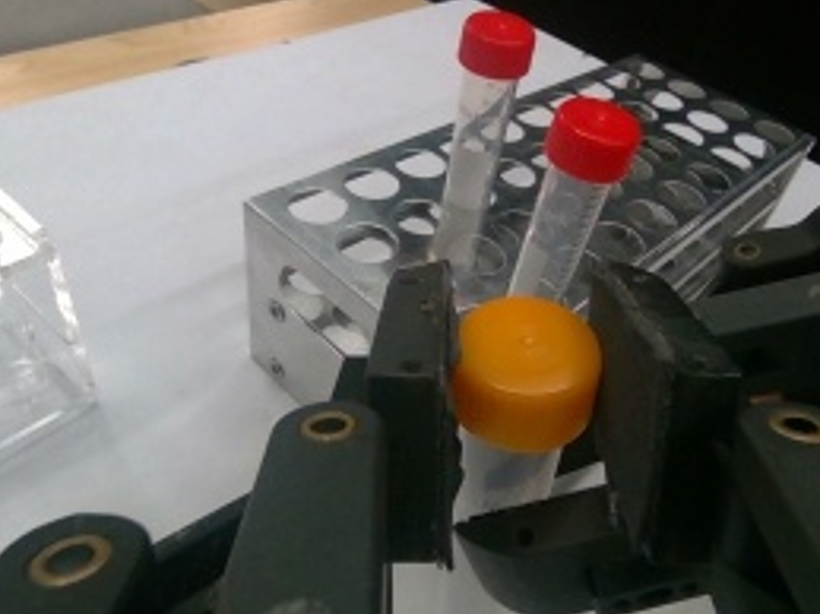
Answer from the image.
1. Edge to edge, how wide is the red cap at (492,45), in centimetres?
2
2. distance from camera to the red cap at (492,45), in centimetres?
19
